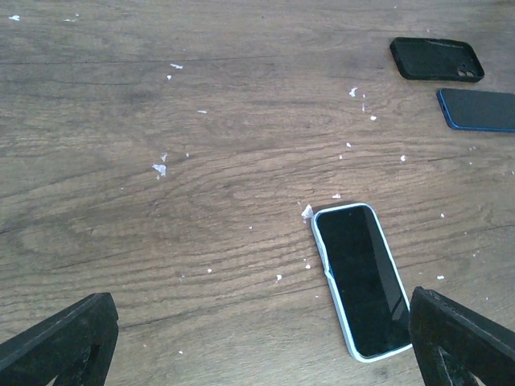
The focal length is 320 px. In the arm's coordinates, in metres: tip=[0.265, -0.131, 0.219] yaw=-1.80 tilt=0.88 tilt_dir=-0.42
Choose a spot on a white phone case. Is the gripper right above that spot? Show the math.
White phone case: pixel (340, 310)
Spot straight below the gripper: (211, 327)
Gap right in the image ≈ 0.123 m
Gap up in the image ≈ 0.016 m
Image right, in the arm's axes = (cos(yaw), sin(yaw)) = (cos(-1.80), sin(-1.80)) = (-0.227, -0.974)
Image up, in the arm's axes = (-sin(yaw), cos(yaw)) = (0.974, -0.227)
Move = gap right × image right + gap up × image up = 0.123 × (-0.227, -0.974) + 0.016 × (0.974, -0.227) = (-0.012, -0.123) m
Target = tip + move = (0.265, -0.131) + (-0.012, -0.123) = (0.253, -0.254) m
Distance to move = √((-0.012)² + (-0.123)²) = 0.124 m
Lined up (within 0.02 m)? 0.124 ≥ 0.02, so no
